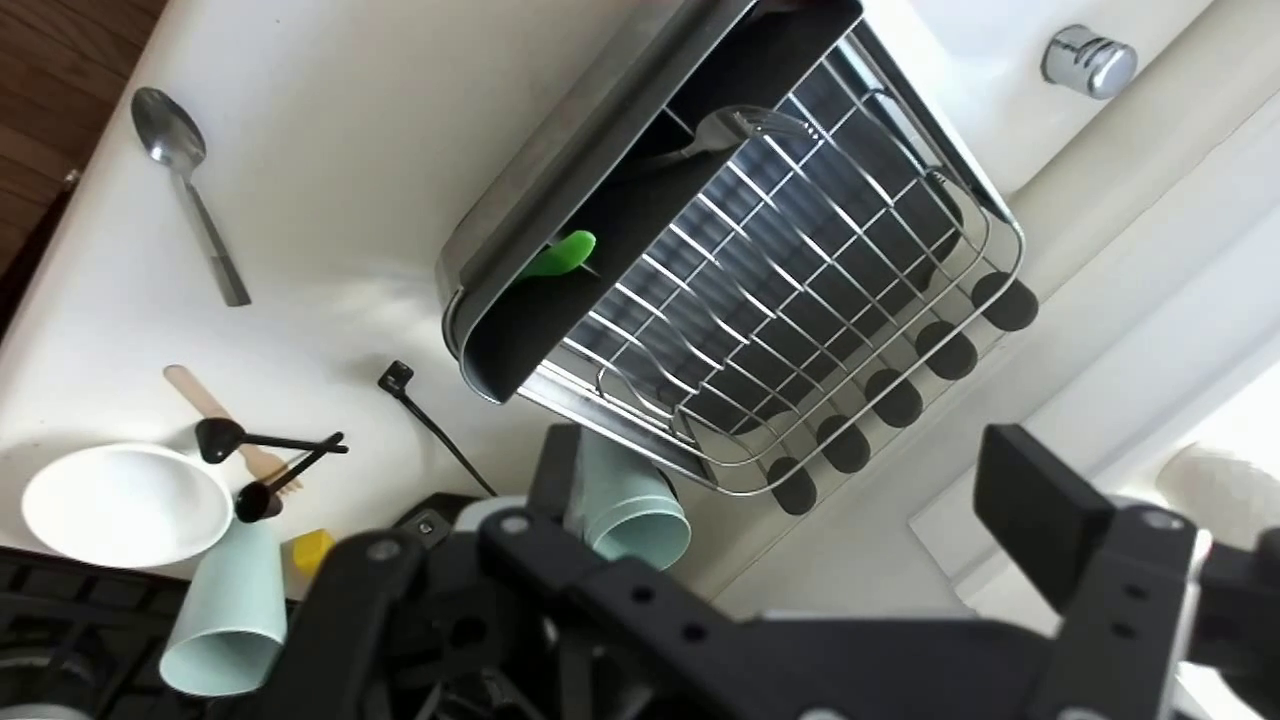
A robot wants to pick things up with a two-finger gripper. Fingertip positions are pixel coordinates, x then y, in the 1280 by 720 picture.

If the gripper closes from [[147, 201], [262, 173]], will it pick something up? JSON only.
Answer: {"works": false, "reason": "misses"}

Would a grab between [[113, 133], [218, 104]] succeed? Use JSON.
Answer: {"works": true}

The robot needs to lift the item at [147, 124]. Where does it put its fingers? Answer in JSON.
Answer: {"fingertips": [[127, 132], [217, 122]]}

